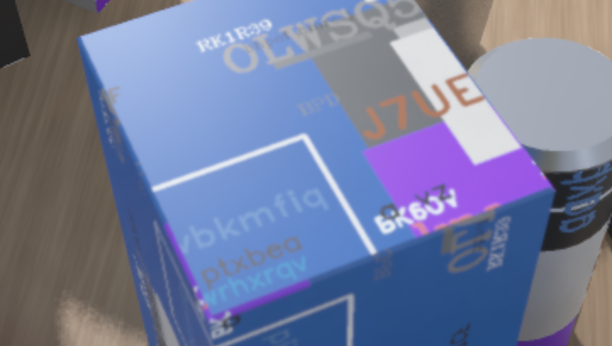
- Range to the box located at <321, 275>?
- It's 216 millimetres away.
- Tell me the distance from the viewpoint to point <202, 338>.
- Looks like 228 millimetres.
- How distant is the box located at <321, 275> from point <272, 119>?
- The distance is about 39 millimetres.
